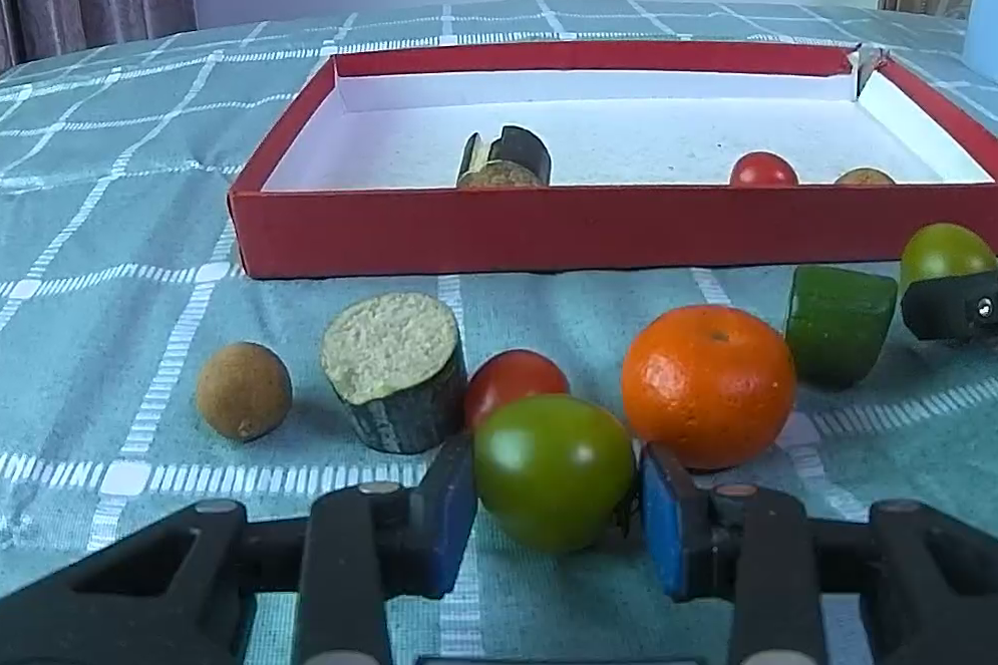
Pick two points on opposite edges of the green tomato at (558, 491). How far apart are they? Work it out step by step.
Physical span ≈ 3.3 cm
Endpoints: (544, 393), (568, 551)
Span in pixels = √((568 - 544)² + (551 - 393)²) = 160 px
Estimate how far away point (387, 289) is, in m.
0.250
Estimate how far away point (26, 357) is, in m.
0.209
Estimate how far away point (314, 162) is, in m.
0.336
